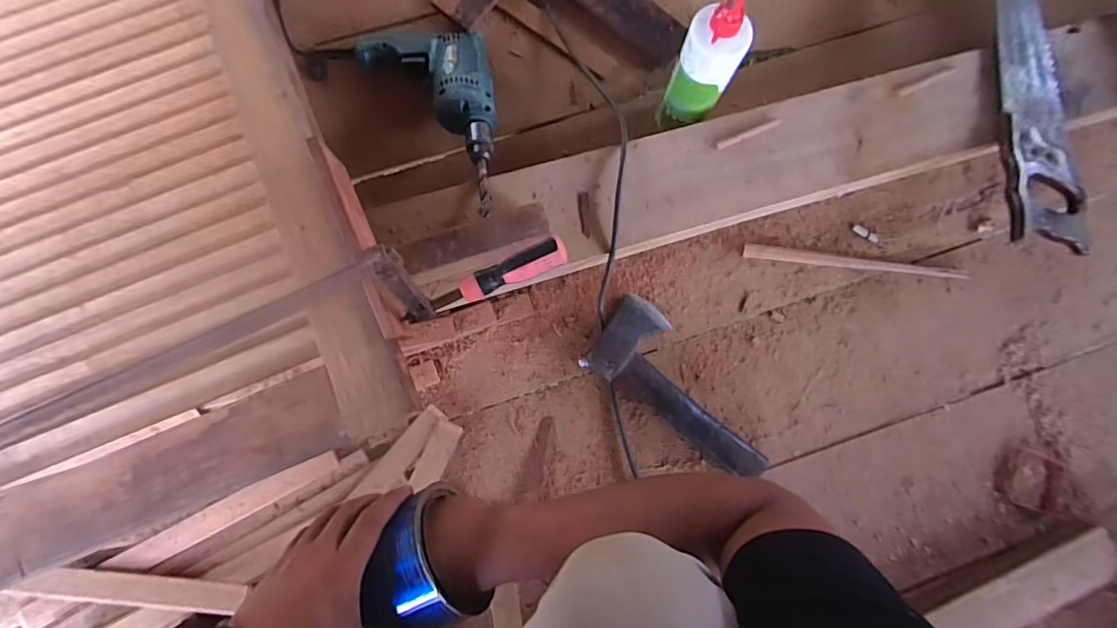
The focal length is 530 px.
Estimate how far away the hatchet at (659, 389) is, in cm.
67.2
